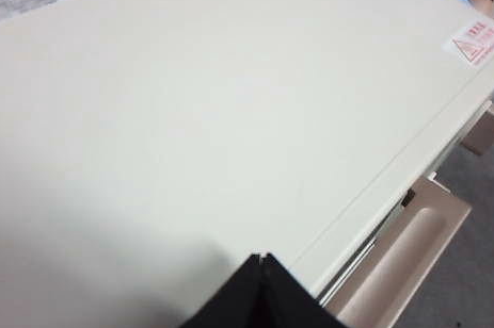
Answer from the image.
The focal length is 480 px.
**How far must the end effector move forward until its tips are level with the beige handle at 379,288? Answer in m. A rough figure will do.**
Estimated 0.05m.

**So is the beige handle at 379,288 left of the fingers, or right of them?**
For the beige handle at 379,288, it's right.

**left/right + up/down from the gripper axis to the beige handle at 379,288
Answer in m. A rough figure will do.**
Go 0.04m to the right and 0.04m down.

